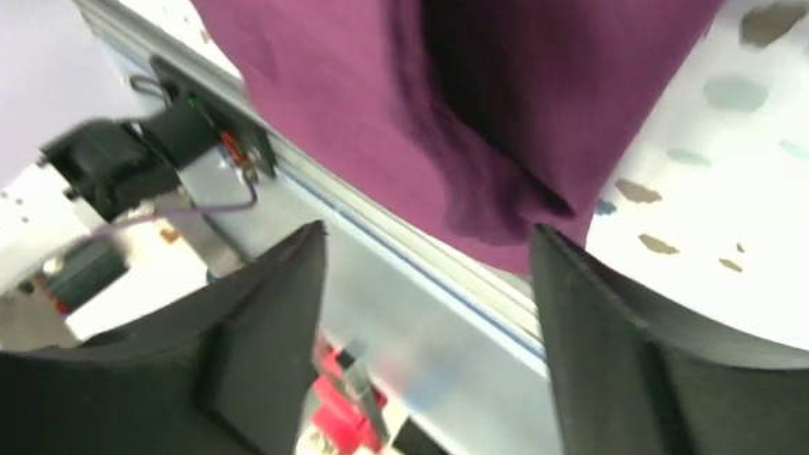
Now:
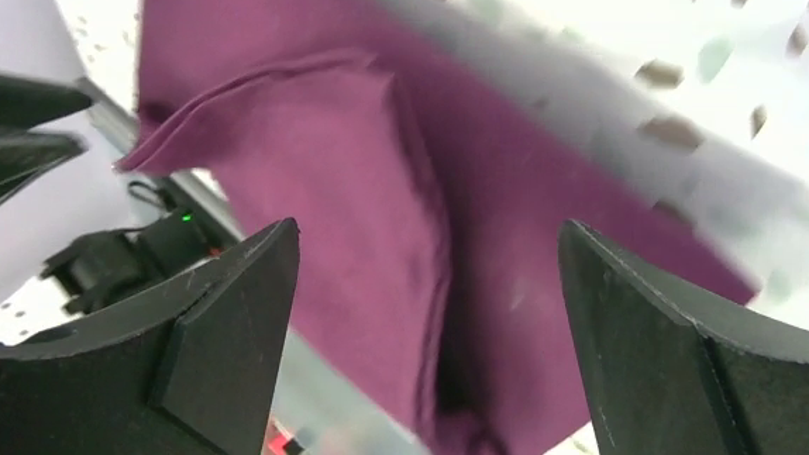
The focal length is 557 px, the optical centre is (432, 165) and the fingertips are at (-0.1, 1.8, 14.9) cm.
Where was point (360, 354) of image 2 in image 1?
[356, 142]
